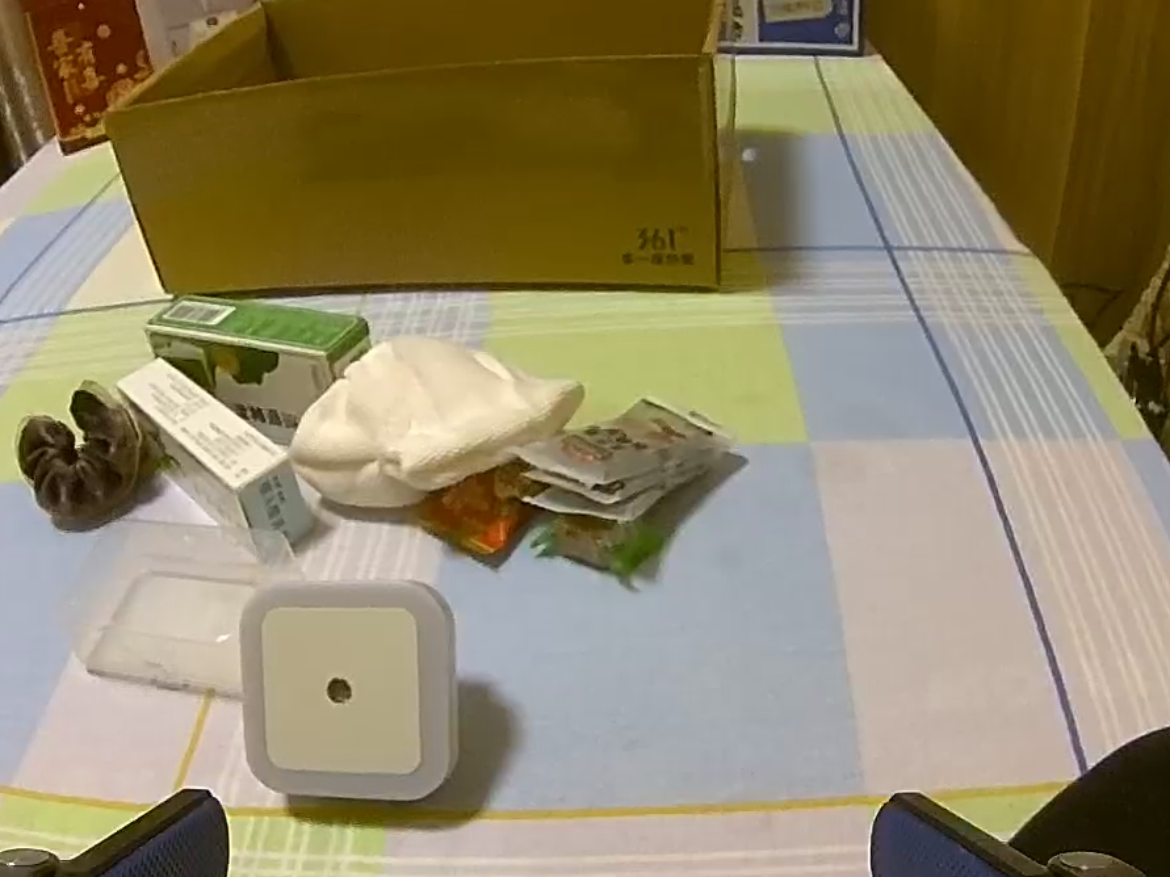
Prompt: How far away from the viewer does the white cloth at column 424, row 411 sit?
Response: about 0.373m

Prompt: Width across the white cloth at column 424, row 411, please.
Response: about 0.097m

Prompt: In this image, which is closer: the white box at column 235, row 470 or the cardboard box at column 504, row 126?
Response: the white box

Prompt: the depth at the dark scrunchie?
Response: about 0.404m

